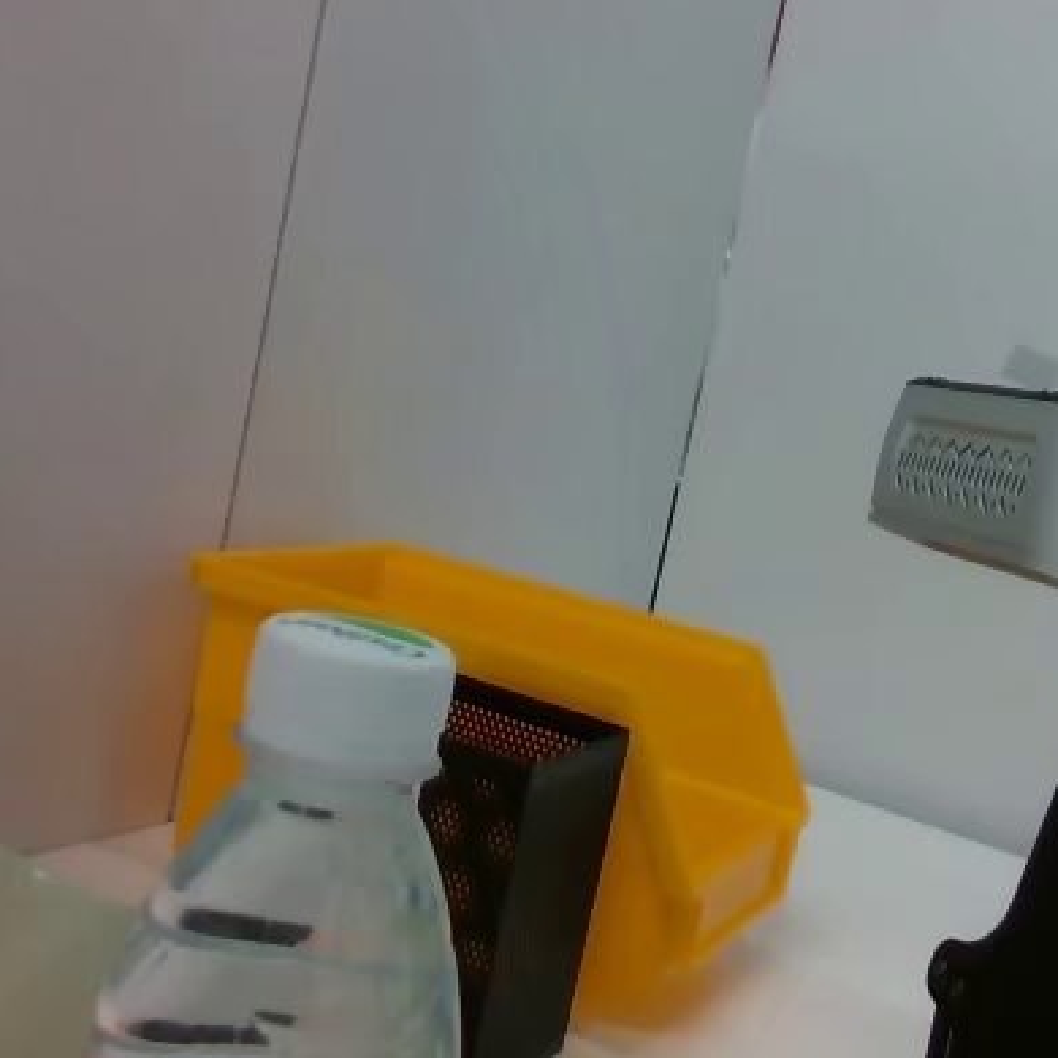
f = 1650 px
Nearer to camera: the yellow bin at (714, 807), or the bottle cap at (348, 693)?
the bottle cap
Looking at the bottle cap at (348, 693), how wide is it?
3.1 cm
